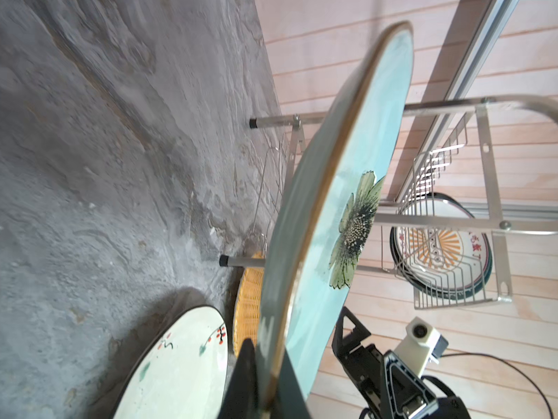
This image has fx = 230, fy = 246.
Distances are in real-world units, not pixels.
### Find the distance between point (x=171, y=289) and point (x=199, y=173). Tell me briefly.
Best guess: 12.1 cm.

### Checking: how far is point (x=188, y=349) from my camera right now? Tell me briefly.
24.4 cm, roughly.

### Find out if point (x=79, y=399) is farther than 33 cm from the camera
No

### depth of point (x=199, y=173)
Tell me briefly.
About 26.5 cm.

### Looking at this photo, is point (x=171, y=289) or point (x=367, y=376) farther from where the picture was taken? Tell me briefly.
Point (x=367, y=376) is the more distant one.

